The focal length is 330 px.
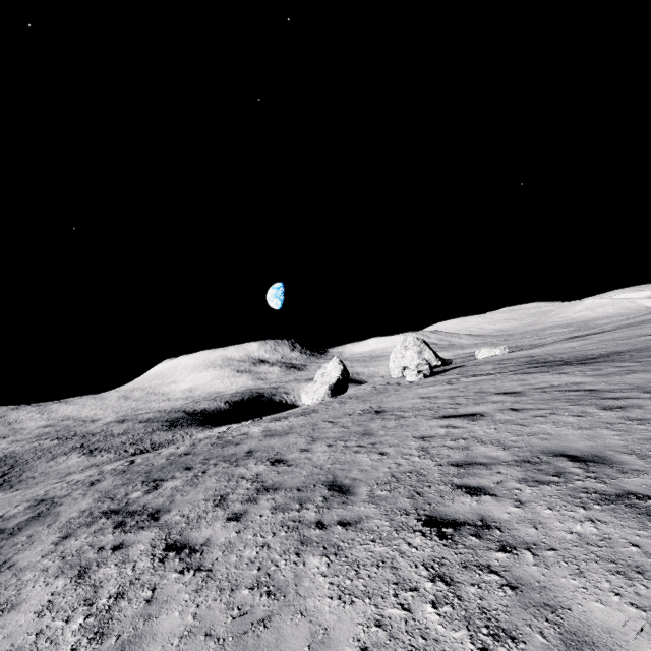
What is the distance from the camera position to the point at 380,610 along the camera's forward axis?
311cm

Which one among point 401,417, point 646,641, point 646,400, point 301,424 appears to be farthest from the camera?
point 301,424

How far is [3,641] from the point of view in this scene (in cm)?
388

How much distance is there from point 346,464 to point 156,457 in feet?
40.2

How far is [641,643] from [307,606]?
2.73 m

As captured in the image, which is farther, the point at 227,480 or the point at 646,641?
the point at 227,480

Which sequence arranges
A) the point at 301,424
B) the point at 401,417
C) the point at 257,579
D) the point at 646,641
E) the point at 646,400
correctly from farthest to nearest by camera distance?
the point at 301,424 > the point at 401,417 > the point at 646,400 > the point at 257,579 > the point at 646,641

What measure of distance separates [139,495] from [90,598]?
488cm

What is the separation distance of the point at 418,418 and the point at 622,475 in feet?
21.0

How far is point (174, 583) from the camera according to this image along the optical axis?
13.8 feet

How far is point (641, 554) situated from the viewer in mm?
3105

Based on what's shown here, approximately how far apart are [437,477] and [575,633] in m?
3.24

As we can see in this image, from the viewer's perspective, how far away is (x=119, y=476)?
12.3m

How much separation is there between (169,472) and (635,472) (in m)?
11.9

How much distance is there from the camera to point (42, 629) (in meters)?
3.94

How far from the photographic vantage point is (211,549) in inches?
191

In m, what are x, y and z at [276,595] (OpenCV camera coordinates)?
(-0.55, 2.99, 3.61)

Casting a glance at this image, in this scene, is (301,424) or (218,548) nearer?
(218,548)

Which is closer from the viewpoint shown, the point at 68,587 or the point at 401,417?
the point at 68,587

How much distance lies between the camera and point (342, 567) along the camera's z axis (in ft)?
12.6

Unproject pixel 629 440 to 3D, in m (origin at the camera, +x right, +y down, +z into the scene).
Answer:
(5.16, 1.96, 5.53)

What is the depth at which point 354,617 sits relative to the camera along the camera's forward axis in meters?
3.10

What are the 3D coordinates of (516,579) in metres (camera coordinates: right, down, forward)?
(1.84, 2.45, 3.14)
